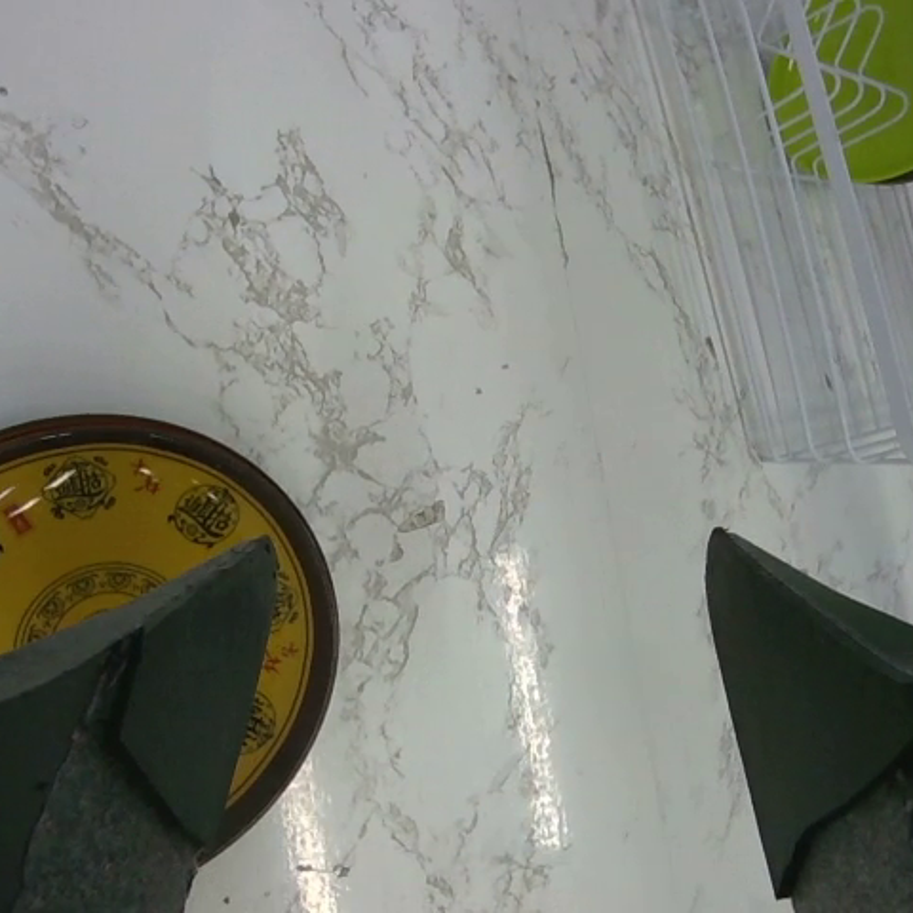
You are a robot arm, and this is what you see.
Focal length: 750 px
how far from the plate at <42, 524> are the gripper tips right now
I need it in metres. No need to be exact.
0.18 m
